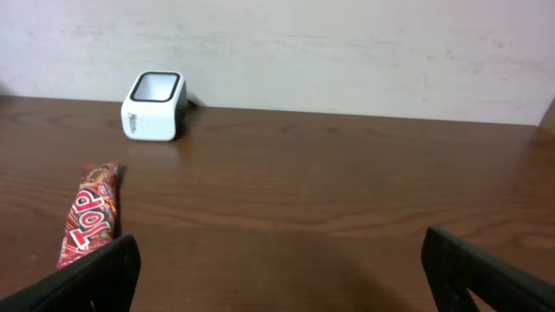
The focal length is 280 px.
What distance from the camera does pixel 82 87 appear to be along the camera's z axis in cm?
60.4

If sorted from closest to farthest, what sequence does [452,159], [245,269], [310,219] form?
1. [245,269]
2. [310,219]
3. [452,159]

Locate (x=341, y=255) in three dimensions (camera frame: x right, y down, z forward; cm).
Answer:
(6.9, 10.5, 29.2)

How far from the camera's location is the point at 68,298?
0.206 feet

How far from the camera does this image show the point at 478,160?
47.1 centimetres

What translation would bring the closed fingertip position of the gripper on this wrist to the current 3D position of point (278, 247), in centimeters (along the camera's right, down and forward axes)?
(0.4, 6.3, 20.3)

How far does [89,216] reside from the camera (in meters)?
0.30

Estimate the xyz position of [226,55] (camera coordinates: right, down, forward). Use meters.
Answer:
(-0.096, -0.197, 0.559)

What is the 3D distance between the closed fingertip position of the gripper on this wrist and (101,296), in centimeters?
5.1

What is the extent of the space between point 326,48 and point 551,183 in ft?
1.39

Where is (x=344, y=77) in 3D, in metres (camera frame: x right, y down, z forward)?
(0.142, -0.158, 0.574)

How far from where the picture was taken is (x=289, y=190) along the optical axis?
0.38 meters

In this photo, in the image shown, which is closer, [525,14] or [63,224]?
[63,224]

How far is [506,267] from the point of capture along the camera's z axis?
0.220 ft

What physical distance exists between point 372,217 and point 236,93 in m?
0.39

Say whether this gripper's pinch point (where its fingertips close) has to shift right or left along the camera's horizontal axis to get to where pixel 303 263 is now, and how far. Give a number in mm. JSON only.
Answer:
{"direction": "right", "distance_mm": 29}

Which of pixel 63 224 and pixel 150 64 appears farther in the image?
pixel 150 64

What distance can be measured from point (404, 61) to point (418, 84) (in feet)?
0.19

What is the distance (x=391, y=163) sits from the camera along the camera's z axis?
450mm

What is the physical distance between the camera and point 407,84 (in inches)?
22.67

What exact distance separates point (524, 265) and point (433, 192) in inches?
4.85

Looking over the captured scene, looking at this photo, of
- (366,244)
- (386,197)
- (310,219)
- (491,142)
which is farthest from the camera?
(491,142)

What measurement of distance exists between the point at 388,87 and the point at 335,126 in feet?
0.47

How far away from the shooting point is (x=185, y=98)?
0.53 metres

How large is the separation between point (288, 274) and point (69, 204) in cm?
27.7

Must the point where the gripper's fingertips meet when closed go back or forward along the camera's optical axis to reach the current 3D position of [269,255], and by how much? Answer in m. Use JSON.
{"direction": "forward", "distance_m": 0.194}
